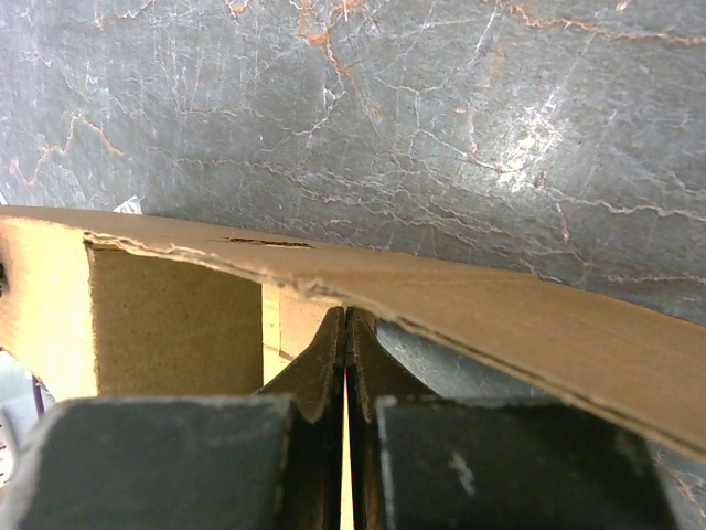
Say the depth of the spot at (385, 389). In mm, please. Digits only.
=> 81
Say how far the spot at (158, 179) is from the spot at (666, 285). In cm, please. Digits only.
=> 23.0
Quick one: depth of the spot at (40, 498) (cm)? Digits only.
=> 3.0
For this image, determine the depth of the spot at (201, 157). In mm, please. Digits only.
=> 205
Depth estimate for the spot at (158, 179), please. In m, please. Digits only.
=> 0.235
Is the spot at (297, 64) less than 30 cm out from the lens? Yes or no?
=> yes
